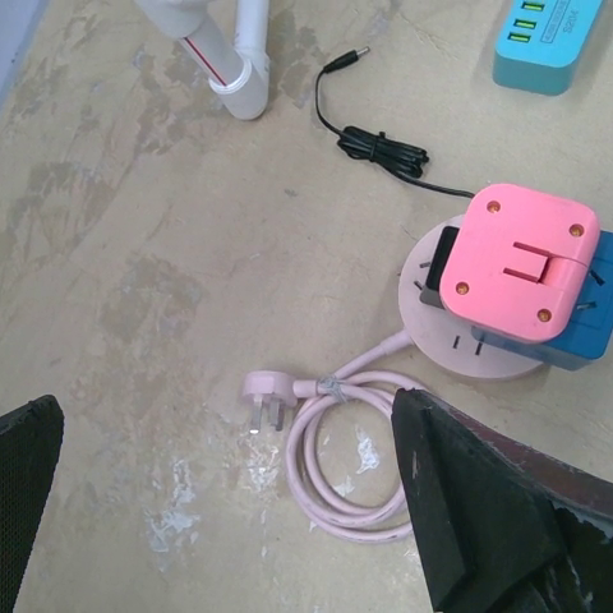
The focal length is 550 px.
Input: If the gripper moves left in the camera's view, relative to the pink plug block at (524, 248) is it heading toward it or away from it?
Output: away from it
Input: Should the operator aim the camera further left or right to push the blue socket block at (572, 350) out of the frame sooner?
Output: left
